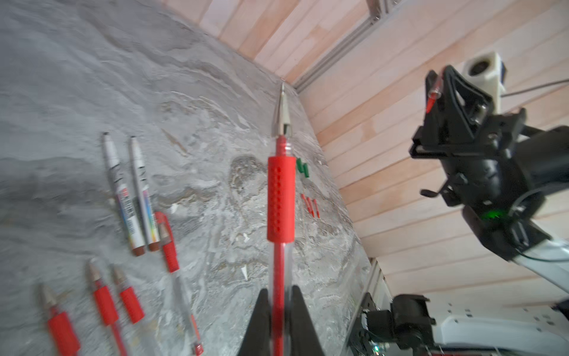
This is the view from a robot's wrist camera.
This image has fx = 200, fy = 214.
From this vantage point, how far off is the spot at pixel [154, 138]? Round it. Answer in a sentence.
Looking through the camera, the spot at pixel [154, 138] is about 10 inches away.

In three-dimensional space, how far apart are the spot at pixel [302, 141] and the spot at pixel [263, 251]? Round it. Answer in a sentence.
The estimated distance from the spot at pixel [263, 251] to the spot at pixel [302, 141] is 15 inches.

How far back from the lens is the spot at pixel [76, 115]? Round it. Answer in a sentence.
The camera sees the spot at pixel [76, 115] at a depth of 8 inches.

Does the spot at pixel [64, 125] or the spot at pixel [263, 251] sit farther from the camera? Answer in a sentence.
For the spot at pixel [64, 125] versus the spot at pixel [263, 251], the deeper object is the spot at pixel [263, 251].

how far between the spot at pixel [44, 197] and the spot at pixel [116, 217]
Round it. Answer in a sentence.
The actual distance between the spot at pixel [44, 197] and the spot at pixel [116, 217] is close to 2 inches.

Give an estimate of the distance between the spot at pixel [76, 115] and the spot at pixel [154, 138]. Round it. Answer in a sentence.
The straight-line distance between the spot at pixel [76, 115] and the spot at pixel [154, 138] is 3 inches.

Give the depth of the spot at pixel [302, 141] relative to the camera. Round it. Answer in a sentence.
The camera sees the spot at pixel [302, 141] at a depth of 25 inches.

